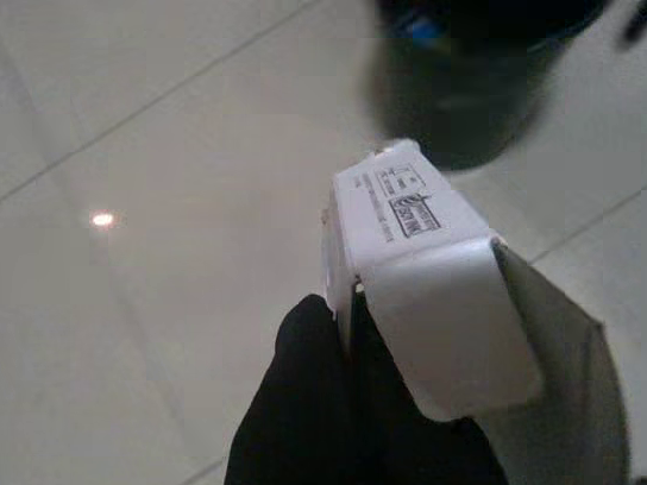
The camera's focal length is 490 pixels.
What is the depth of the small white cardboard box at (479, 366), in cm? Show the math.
Real size: about 2.4 cm
Opposite edges: (426, 415), (562, 292)
Size in the image = sqrt((562 - 426)^2 + (415 - 292)^2) = 183 px
Depth = focal length * real size / size in the image = 490 * 2.4 / 183 = 6.4 cm
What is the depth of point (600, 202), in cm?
64.2
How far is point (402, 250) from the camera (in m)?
0.085
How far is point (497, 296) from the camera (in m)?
0.072
